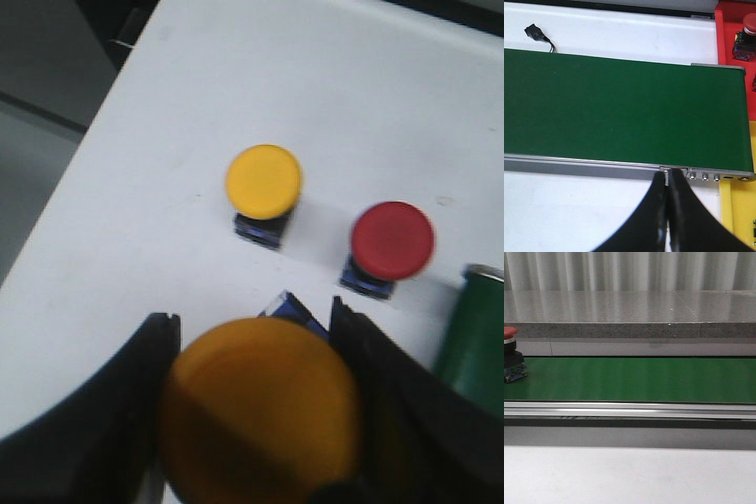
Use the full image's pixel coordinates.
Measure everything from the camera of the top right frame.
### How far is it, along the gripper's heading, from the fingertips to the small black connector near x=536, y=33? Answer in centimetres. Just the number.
37.5

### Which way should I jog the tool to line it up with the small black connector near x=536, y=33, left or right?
left

